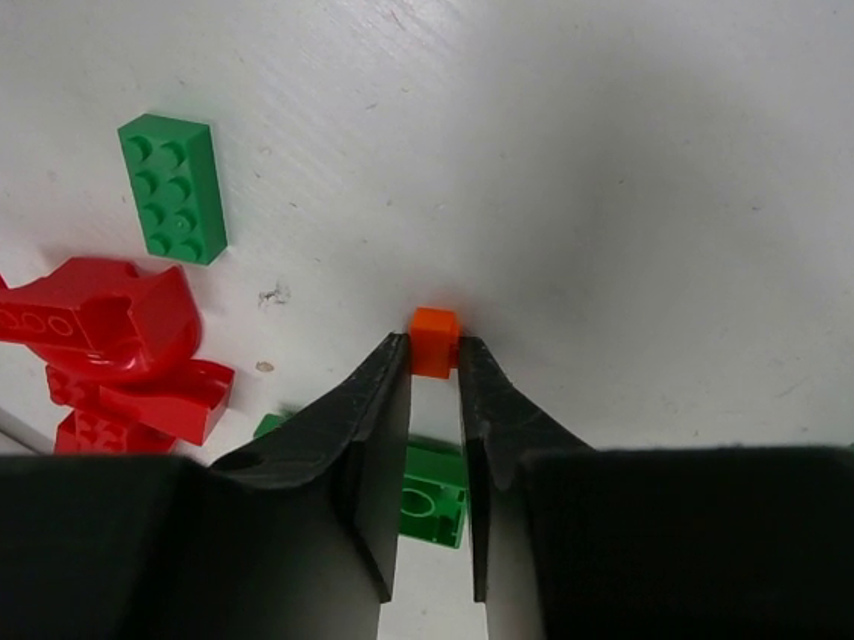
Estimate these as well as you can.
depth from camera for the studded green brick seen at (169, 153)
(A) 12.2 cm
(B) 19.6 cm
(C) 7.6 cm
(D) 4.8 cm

(A) 12.2 cm

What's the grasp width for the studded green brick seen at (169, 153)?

1.8 cm.

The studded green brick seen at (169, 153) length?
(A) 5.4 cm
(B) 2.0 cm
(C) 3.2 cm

(C) 3.2 cm

